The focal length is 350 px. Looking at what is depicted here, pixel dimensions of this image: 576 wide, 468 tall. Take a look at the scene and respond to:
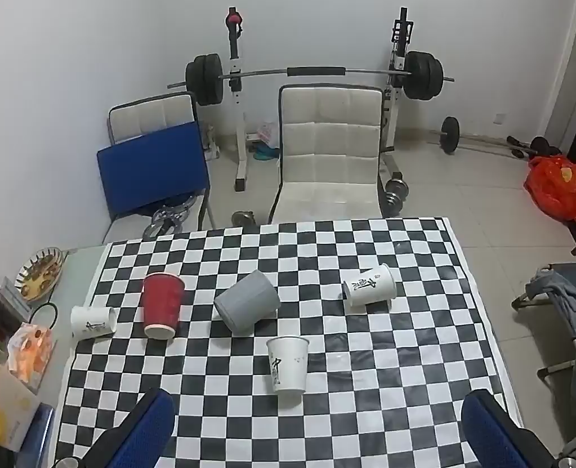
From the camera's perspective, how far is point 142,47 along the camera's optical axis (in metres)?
1.668

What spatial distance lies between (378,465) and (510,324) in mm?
1324

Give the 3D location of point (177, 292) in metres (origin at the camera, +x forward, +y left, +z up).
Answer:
(0.660, 0.221, -0.109)

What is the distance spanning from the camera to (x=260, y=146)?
8.094 ft

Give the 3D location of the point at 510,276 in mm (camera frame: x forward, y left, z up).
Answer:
(1600, -1200, -189)

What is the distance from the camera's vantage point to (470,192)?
2133 millimetres

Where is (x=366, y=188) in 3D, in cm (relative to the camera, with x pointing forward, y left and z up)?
(144.1, -32.6, 19.5)

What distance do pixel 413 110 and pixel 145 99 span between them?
1.957 metres

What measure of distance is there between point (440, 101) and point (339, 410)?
256.7cm

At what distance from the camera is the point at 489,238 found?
1.812 meters

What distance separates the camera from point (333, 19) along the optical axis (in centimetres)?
198.2

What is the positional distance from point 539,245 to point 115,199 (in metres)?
2.343

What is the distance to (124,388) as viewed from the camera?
566 mm

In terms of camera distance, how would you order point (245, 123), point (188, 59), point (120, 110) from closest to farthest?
point (120, 110)
point (188, 59)
point (245, 123)

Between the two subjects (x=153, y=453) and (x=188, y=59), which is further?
(x=188, y=59)

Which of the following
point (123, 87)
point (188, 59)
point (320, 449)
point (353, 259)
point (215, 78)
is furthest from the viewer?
point (188, 59)

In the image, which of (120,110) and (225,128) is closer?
(120,110)

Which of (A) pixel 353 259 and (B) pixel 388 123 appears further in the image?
(B) pixel 388 123

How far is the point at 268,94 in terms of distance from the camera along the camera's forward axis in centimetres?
231.1

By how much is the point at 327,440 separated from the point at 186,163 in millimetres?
1232

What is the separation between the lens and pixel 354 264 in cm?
75.2

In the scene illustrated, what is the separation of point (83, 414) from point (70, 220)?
0.796 m

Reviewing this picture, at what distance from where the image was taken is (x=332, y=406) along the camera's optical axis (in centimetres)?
52.8
